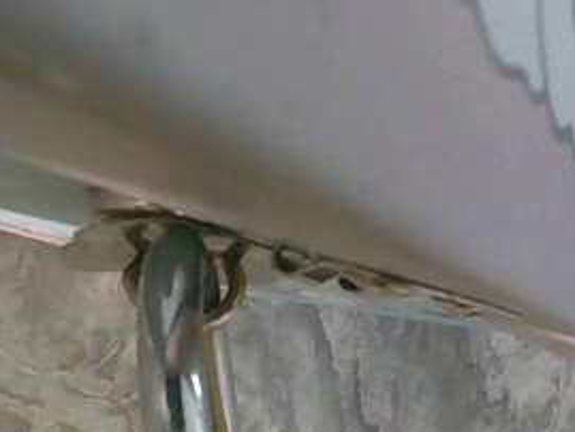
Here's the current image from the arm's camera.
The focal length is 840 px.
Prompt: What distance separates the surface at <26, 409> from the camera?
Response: 12 cm

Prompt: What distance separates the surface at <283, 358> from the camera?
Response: 18 cm

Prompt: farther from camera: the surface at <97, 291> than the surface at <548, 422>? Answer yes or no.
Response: no

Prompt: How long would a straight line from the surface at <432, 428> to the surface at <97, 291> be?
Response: 17 cm

